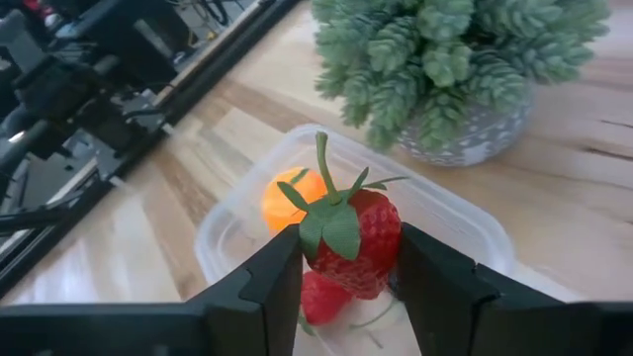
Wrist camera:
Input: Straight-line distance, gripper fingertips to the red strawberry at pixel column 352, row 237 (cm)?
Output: I estimate 2.1 centimeters.
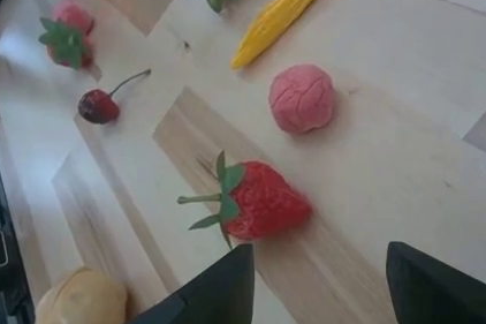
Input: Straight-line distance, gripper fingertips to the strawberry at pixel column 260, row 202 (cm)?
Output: I estimate 3.9 centimeters.
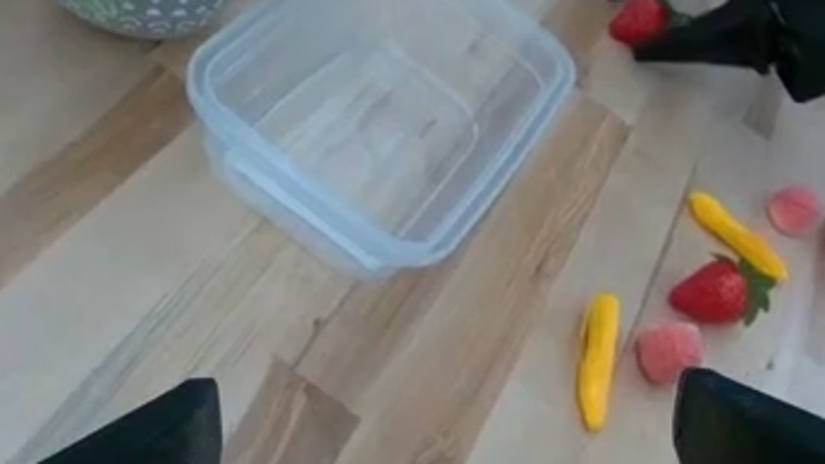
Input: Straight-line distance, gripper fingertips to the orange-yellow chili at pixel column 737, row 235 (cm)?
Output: I estimate 37.6 centimeters.
